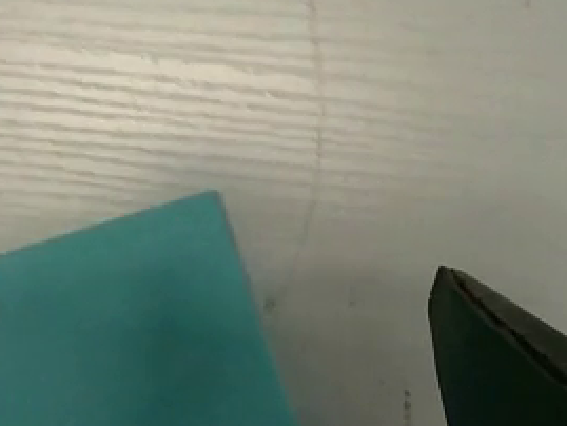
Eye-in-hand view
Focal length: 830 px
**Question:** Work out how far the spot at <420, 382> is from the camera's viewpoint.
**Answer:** approximately 242mm

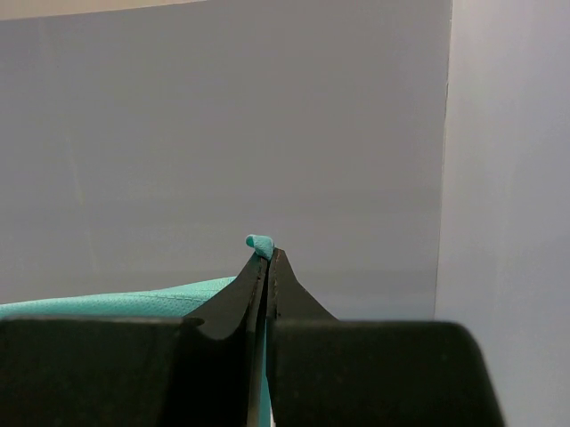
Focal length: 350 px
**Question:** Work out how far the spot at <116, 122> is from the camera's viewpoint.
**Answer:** approximately 762mm

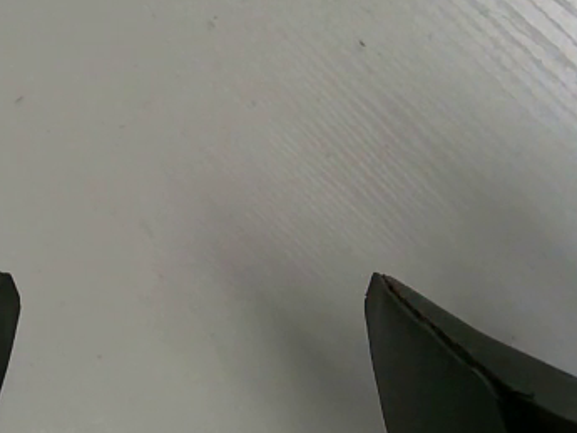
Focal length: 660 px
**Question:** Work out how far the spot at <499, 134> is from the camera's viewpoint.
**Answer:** approximately 252mm

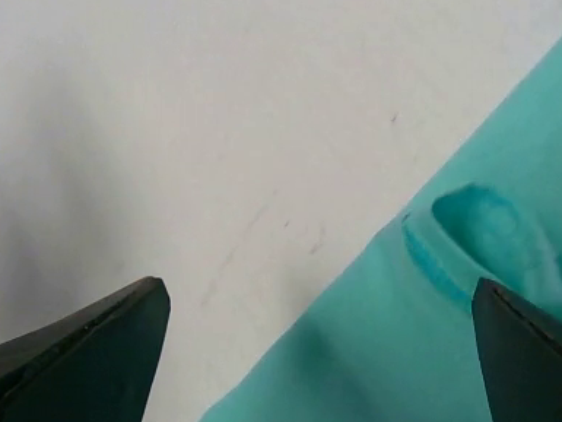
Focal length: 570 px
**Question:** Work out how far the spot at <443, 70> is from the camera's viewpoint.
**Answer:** approximately 201mm

